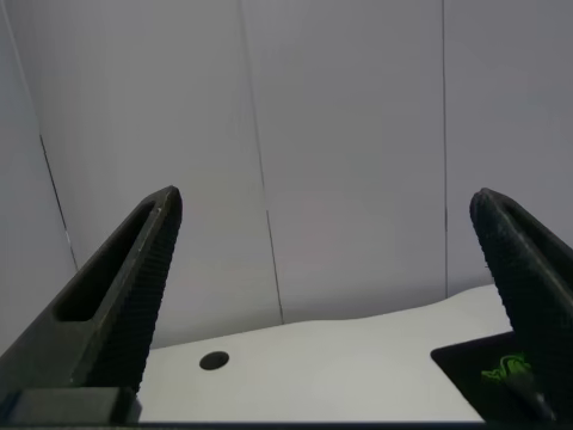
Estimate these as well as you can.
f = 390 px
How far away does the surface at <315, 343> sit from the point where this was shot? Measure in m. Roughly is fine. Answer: Somewhere near 0.78 m.
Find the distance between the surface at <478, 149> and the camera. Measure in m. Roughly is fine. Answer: Somewhere near 0.86 m.
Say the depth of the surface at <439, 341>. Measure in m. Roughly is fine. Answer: Around 0.73 m.
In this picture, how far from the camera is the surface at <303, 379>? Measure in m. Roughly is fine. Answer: Close to 0.68 m.
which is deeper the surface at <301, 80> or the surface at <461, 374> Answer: The surface at <301, 80> is deeper.
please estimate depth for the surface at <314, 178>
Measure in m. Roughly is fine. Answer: 0.82 m, roughly.
